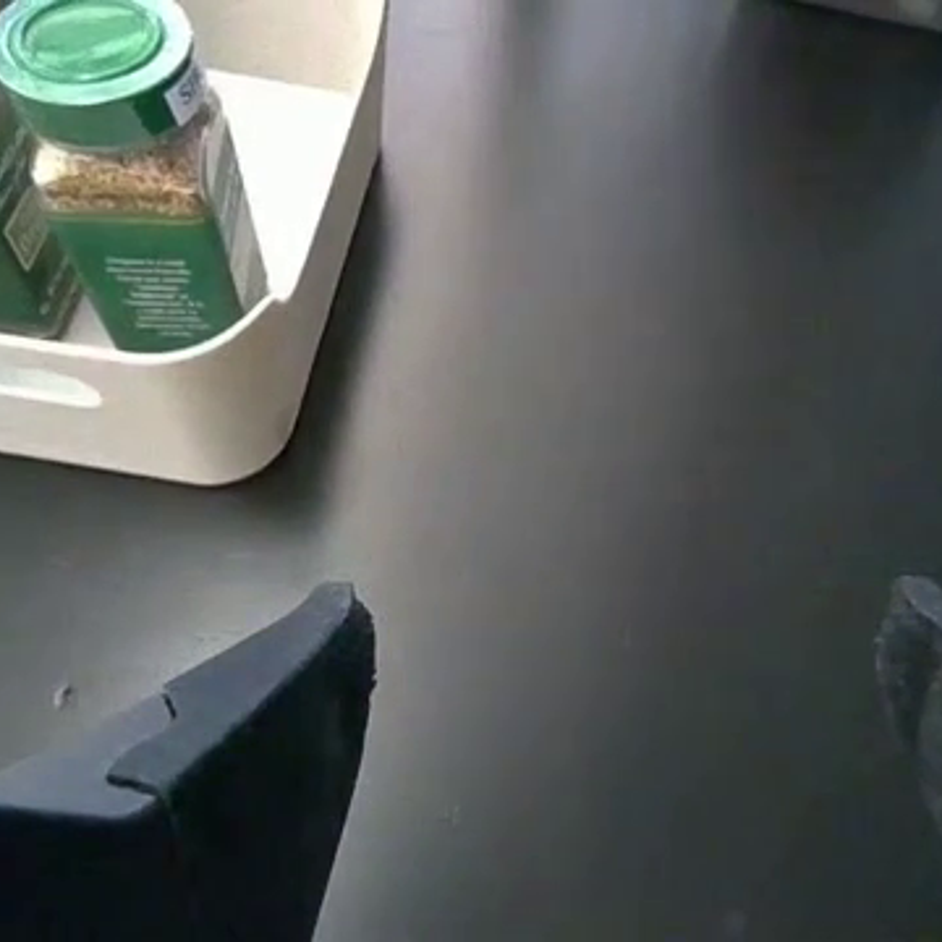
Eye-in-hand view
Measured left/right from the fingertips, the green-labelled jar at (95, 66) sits one hundred eleven millimetres left.
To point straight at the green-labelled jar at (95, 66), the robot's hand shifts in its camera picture up.
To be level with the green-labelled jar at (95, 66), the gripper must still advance one hundred ten millimetres.
